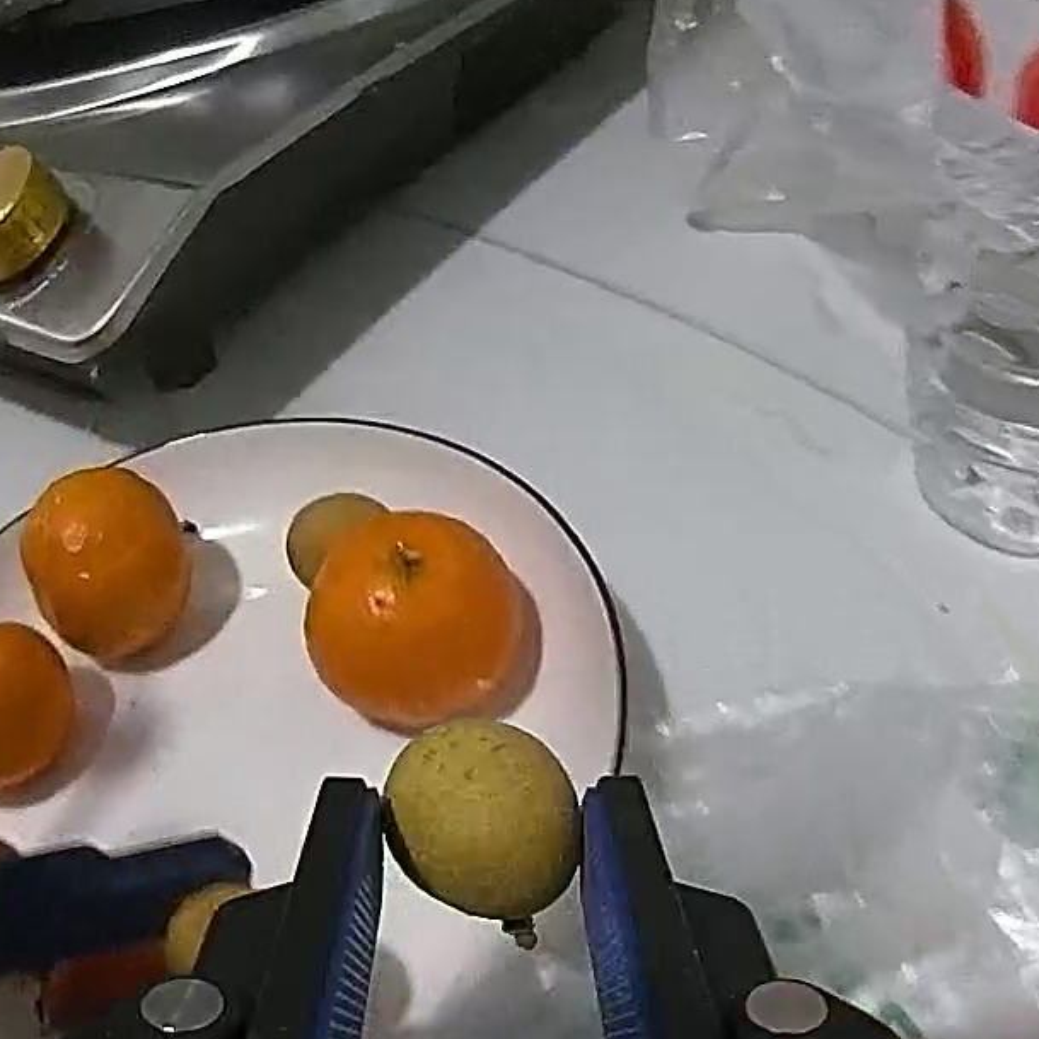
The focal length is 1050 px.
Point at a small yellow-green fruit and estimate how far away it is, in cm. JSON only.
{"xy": [476, 797], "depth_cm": 11.6}
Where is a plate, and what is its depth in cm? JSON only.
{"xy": [220, 736], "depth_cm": 22.9}
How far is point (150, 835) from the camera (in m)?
0.213
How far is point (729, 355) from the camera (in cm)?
30.6
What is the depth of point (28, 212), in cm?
26.4
